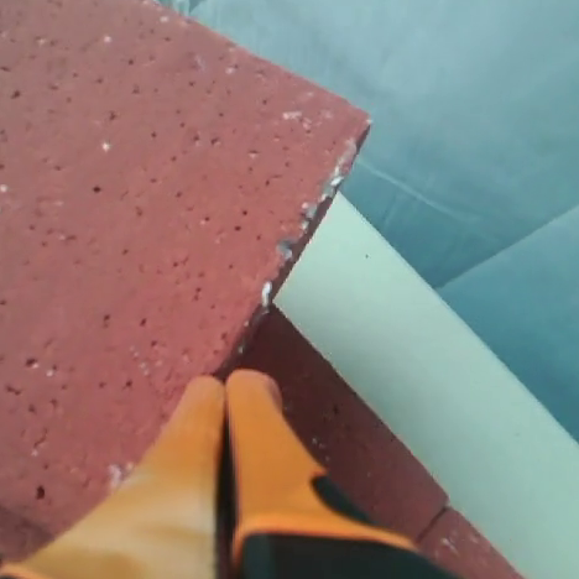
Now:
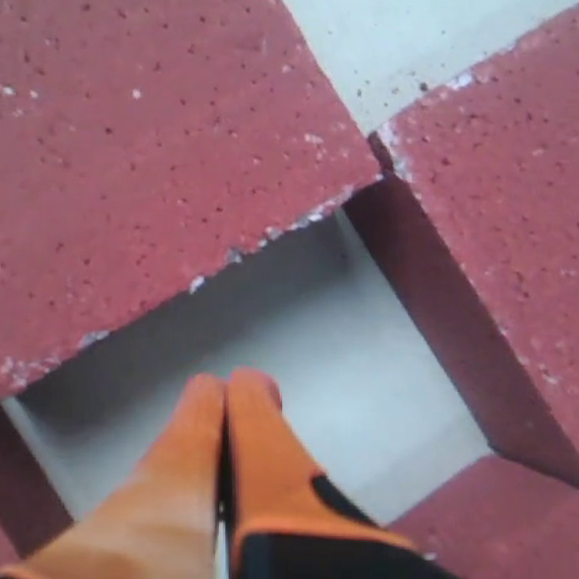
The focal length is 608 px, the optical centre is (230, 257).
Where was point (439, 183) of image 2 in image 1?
out of view
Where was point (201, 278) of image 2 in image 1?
moved
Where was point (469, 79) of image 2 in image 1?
out of view
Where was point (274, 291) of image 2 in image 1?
out of view
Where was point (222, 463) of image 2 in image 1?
on the gripper
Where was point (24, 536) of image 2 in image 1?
out of view
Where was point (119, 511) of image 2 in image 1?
on the gripper
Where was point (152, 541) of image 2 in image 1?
on the gripper
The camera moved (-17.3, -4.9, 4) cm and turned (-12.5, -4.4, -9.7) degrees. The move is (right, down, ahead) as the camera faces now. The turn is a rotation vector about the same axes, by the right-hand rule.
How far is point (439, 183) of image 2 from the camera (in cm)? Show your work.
Same point in image 1: out of view, so can't triangulate
Estimated depth ≈ 16.0 cm
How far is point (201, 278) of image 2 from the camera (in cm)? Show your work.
Same point in image 1: it moved, so can't triangulate
Estimated depth ≈ 15.0 cm
